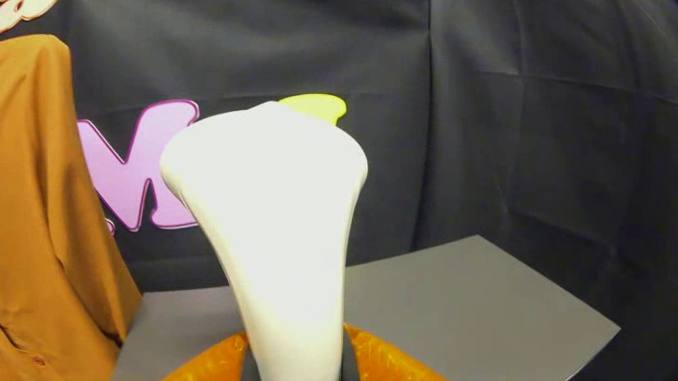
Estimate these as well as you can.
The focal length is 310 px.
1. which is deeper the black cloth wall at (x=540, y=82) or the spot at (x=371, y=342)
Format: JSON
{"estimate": "black cloth wall at (x=540, y=82)"}
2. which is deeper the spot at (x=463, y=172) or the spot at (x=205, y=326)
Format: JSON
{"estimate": "spot at (x=463, y=172)"}
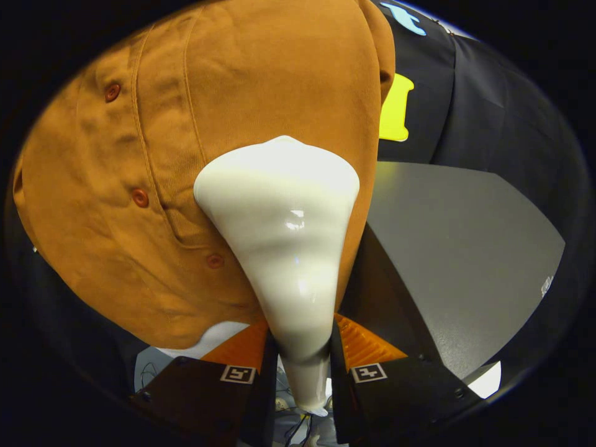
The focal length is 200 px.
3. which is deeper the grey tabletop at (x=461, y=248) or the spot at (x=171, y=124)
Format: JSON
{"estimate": "grey tabletop at (x=461, y=248)"}
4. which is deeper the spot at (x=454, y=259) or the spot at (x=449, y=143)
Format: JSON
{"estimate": "spot at (x=449, y=143)"}
